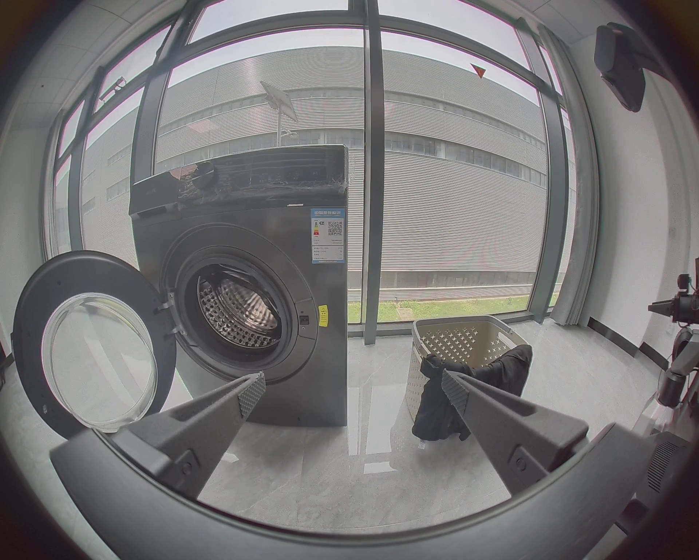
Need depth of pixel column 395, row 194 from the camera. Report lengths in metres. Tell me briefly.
Around 0.958 meters.
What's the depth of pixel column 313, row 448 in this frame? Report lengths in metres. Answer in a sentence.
It's 0.491 meters away.
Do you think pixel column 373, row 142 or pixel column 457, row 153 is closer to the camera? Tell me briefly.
Looks like pixel column 373, row 142.
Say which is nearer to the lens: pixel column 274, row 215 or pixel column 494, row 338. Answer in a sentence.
Pixel column 274, row 215 is nearer.
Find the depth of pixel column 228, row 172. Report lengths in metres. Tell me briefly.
About 0.307 meters.
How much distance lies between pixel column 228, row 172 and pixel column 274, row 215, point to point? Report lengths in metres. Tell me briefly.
0.136 meters
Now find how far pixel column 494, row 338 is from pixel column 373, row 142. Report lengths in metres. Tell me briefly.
Estimated: 0.981 meters.
